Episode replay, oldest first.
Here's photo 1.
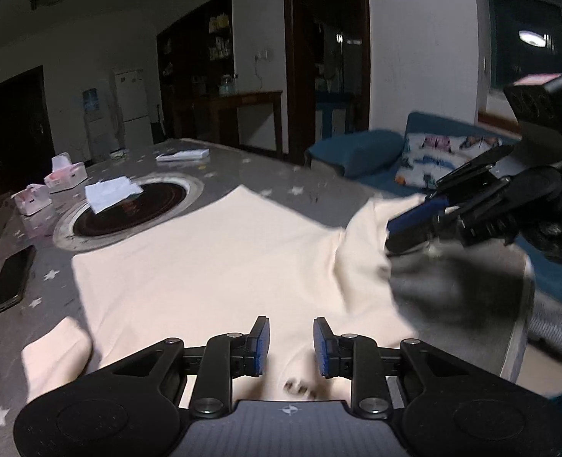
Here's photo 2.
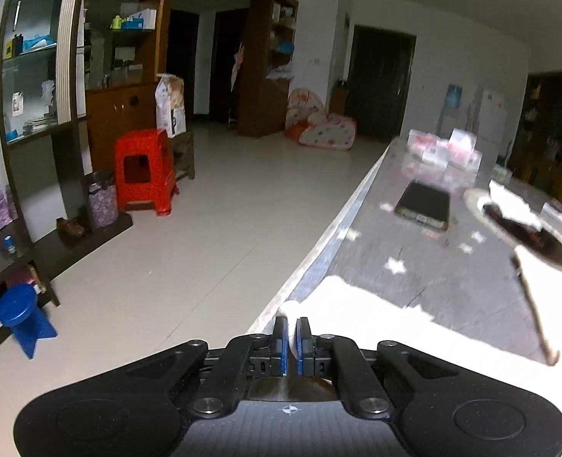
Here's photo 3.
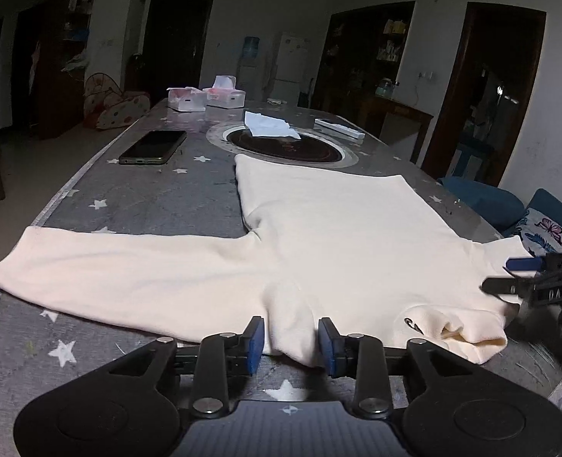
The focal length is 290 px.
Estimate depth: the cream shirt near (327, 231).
28.3 cm
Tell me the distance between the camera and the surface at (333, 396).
14.2 cm
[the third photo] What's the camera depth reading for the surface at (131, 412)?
4.8 cm
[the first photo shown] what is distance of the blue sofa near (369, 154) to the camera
134.7 cm
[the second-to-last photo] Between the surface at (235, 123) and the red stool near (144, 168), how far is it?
258.0 cm
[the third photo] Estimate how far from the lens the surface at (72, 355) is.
12.6 cm
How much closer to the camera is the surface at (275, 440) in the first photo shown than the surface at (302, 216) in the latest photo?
25.4 cm
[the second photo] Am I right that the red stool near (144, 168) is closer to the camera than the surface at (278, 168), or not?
yes
